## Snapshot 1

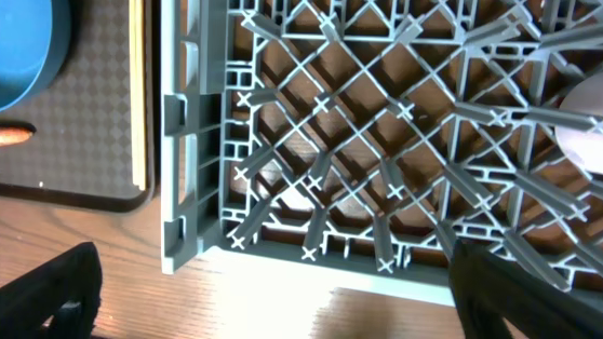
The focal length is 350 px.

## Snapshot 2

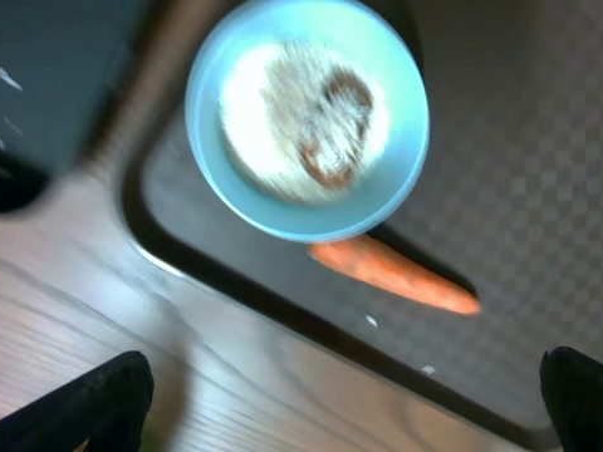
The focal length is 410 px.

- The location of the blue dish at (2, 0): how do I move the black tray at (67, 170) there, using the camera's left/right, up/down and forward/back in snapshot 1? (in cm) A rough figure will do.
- 5 cm to the left, 18 cm up, 3 cm back
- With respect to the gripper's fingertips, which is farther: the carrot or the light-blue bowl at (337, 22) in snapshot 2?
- The light-blue bowl
